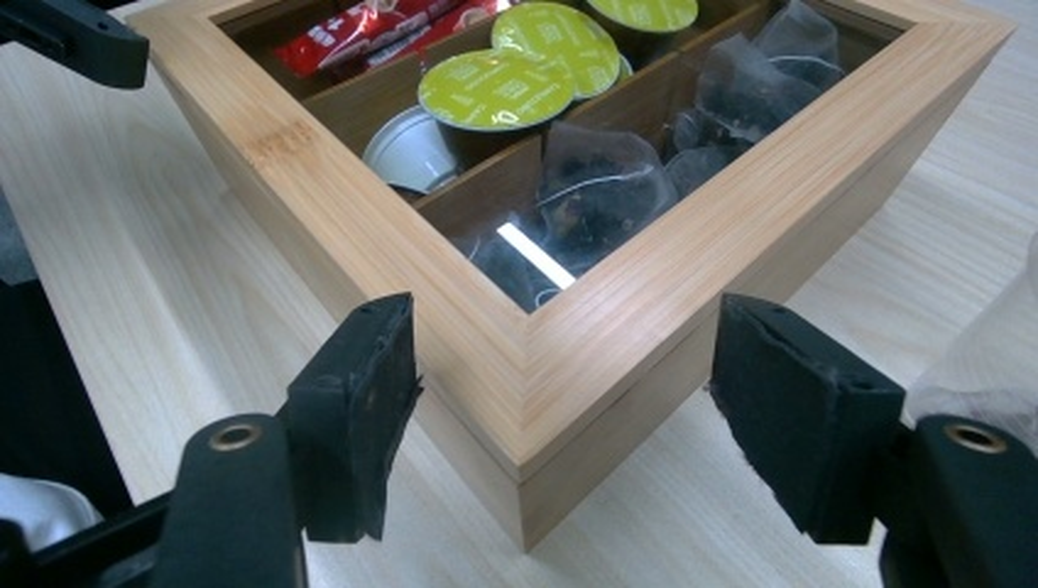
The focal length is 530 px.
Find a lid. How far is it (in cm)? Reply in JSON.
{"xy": [495, 89], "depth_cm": 17.5}
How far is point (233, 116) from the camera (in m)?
0.162
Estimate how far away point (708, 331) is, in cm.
13.4
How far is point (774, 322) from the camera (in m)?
0.081
